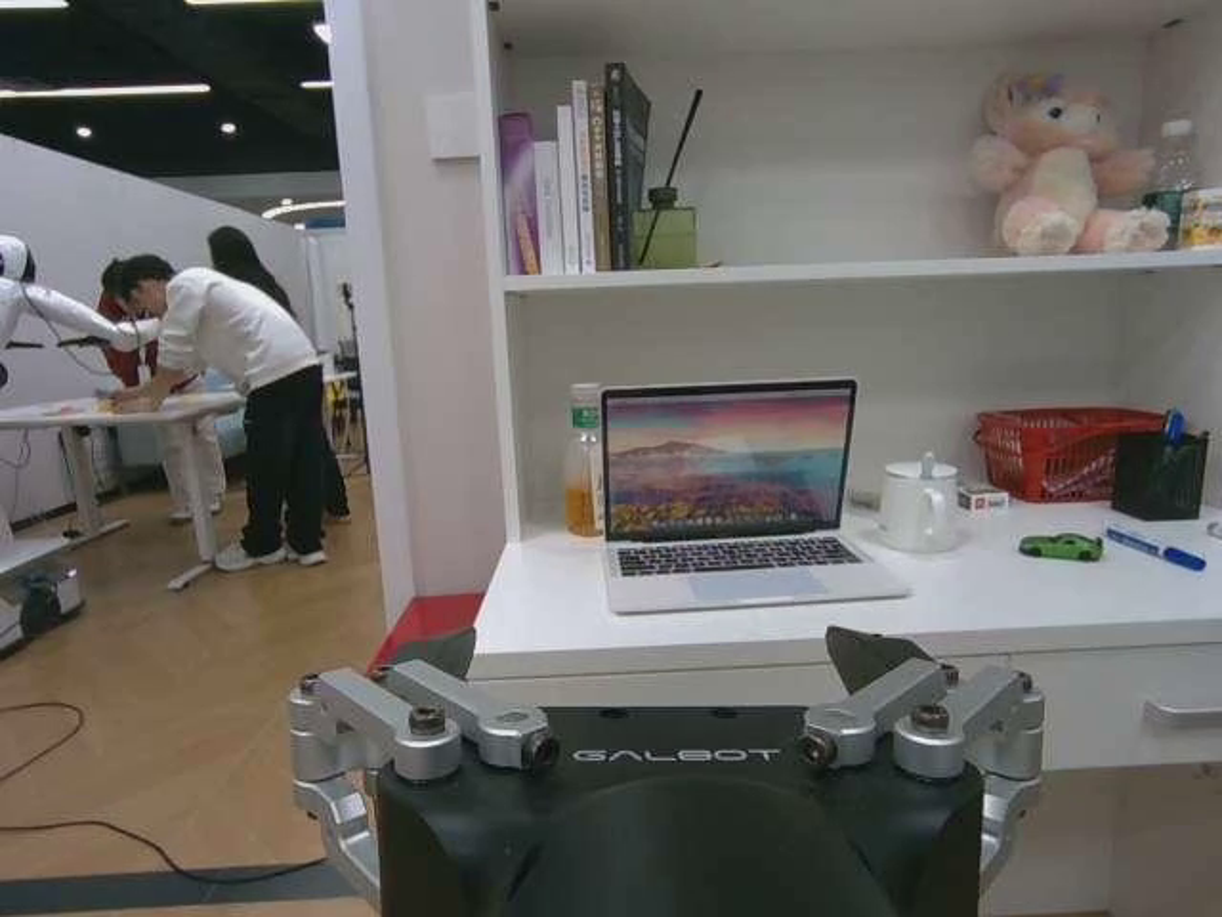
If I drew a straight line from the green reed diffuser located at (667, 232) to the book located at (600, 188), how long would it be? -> 0.122 m.
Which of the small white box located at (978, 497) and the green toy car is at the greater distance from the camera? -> The small white box.
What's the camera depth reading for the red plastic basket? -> 1.057 m.
